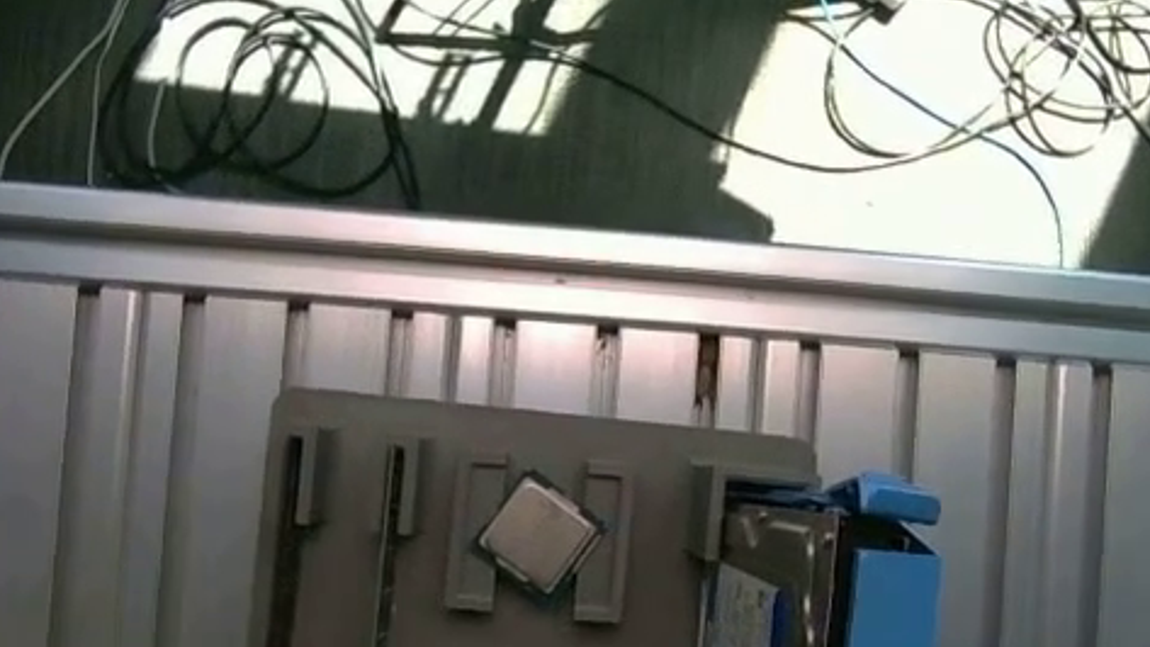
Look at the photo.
Input: Give me the width of the processor chip, please. Measure in mm.
Output: 36 millimeters
